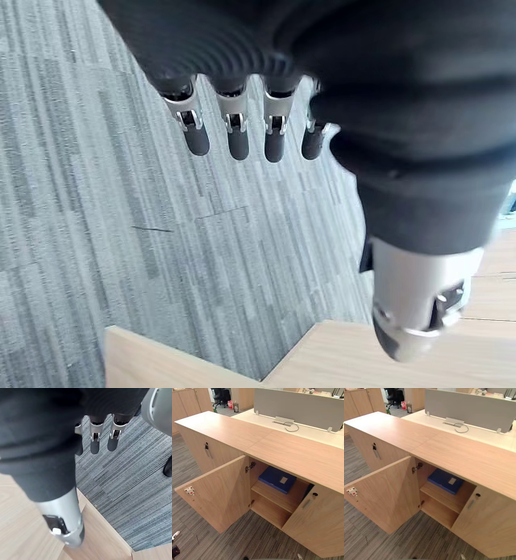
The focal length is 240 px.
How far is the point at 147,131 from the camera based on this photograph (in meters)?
0.715

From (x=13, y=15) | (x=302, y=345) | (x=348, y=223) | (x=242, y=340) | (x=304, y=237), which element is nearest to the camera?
(x=13, y=15)

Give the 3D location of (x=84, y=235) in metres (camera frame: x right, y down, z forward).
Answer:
(-0.417, 0.078, 0.560)

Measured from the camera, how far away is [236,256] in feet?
2.829

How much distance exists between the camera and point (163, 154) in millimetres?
739

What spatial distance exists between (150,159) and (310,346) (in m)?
0.863

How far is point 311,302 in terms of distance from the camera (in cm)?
112.0

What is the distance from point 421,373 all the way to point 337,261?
722 mm

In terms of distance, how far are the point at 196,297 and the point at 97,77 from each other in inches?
25.91

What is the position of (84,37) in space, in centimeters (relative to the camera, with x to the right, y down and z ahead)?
(-47.7, -42.9, 63.8)

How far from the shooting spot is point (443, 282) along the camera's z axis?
48mm

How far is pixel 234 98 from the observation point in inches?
5.11

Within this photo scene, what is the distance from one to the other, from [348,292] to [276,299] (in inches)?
23.64

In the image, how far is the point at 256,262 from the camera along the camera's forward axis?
0.925 m

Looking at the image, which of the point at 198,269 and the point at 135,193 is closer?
the point at 135,193

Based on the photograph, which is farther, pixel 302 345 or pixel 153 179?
pixel 302 345

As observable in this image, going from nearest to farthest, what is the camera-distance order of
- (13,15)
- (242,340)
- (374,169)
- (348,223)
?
(374,169)
(13,15)
(242,340)
(348,223)

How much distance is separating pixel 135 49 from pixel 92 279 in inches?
25.17

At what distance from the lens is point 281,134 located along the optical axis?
161mm

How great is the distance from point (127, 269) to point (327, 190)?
1116 mm

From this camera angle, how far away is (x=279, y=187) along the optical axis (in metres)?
1.124

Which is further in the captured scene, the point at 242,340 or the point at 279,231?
the point at 279,231

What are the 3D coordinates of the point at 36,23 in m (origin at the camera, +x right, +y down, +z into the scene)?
(-0.545, -0.421, 0.563)
